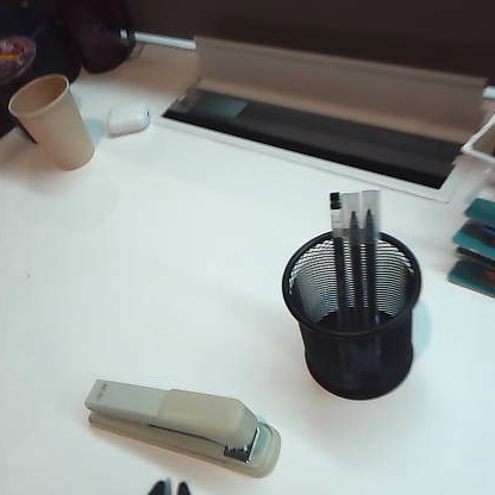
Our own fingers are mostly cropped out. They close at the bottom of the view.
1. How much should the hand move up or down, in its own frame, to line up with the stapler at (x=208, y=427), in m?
0.196 metres down
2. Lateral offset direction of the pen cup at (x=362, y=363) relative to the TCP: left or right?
right
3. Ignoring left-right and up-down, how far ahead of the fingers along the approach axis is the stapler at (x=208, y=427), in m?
roughly 0.202 metres
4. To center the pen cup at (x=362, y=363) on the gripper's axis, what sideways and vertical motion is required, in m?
0.103 metres right and 0.166 metres down
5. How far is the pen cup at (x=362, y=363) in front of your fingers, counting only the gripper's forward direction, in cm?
roughly 23.6 centimetres
